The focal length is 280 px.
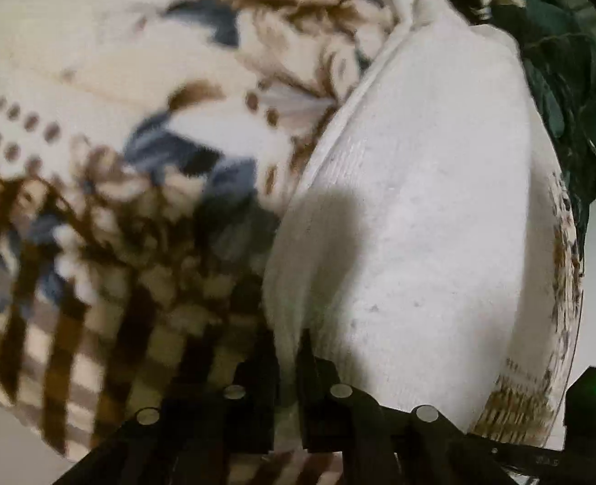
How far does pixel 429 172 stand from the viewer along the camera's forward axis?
0.156 meters

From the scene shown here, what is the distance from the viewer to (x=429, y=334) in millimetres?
154

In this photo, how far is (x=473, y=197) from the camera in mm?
168

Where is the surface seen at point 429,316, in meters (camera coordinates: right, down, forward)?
(0.081, 0.044, 0.154)

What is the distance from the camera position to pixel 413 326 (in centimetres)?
15.0

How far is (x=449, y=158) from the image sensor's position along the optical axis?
0.535 feet

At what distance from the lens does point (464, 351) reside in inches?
6.36

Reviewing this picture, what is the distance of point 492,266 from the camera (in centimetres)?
17.2

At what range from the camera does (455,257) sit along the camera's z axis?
162mm

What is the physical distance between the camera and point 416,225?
0.150 m

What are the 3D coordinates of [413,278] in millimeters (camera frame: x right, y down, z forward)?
(67, 20, 150)

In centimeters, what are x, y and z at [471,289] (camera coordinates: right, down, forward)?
(12.1, 3.1, 16.6)
